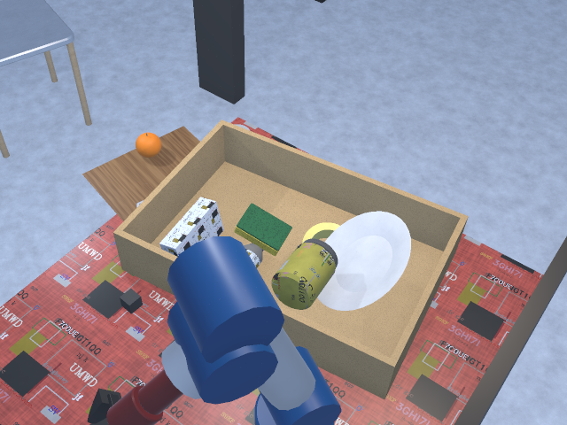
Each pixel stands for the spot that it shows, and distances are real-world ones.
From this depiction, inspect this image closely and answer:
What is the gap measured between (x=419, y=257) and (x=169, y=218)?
1.823ft

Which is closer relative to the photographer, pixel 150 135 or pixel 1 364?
pixel 1 364

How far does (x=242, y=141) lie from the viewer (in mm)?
1562

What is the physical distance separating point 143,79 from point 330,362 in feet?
7.724

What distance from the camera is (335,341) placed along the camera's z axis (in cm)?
118.7

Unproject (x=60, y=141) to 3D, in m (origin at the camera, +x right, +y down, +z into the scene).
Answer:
(-0.978, -0.313, 2.953)

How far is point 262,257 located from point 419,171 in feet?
5.257

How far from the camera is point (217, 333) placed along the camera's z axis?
0.771m

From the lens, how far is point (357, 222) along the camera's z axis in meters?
1.360

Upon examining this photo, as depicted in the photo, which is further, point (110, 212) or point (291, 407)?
point (110, 212)

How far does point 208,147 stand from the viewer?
1.534 metres

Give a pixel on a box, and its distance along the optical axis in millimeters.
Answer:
(194,227), 1379 millimeters

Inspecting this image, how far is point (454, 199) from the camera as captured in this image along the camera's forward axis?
2788 mm

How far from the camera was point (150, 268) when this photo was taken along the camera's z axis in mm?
1352

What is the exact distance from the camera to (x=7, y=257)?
99.03 inches

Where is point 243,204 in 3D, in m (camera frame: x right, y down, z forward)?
(-0.093, -0.017, 1.548)

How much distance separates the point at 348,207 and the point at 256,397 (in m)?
0.501

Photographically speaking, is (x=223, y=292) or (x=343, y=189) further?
(x=343, y=189)

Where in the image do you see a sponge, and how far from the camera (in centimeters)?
(262,229), 140.0 centimeters
